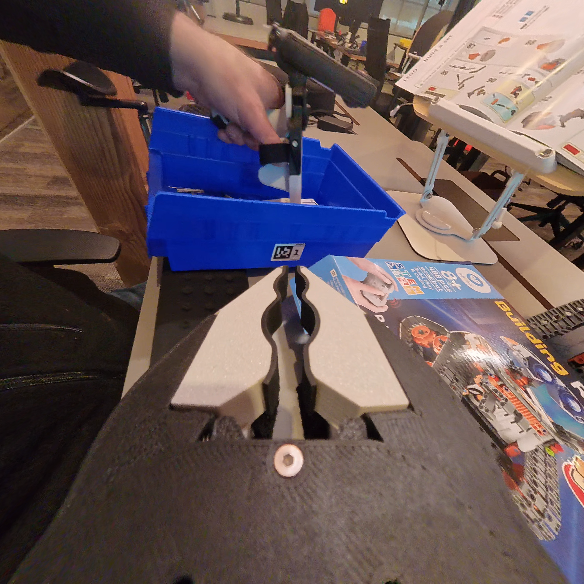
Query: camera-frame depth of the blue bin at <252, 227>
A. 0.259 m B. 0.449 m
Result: A.
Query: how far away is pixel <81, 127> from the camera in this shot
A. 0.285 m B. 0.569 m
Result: B.
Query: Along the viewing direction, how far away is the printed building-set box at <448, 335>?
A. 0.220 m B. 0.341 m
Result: A.
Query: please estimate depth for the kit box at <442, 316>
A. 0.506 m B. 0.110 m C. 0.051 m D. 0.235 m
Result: D.
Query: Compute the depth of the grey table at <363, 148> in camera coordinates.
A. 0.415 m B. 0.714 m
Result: B.
